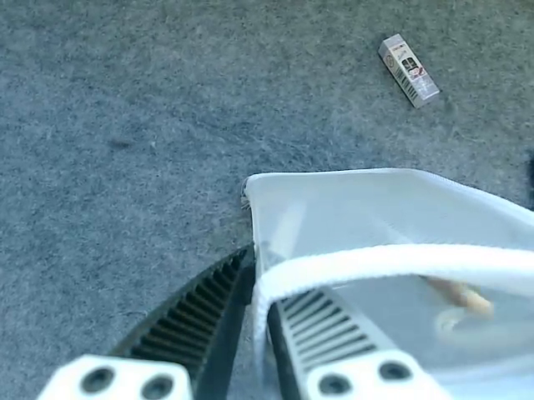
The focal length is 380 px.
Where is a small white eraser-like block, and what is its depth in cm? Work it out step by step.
Position in the image: (409, 70)
Endpoints: (385, 39), (429, 101)
Apparent span = √((429 − 385)² + (101 − 39)²) = 76 px
True span ≈ 6.1 cm
Depth = focal length × true span ÷ apparent span = 380 × 6.1 ÷ 76 = 30.5 cm
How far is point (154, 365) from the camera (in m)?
0.078
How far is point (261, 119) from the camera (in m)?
0.300
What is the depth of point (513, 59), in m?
0.307
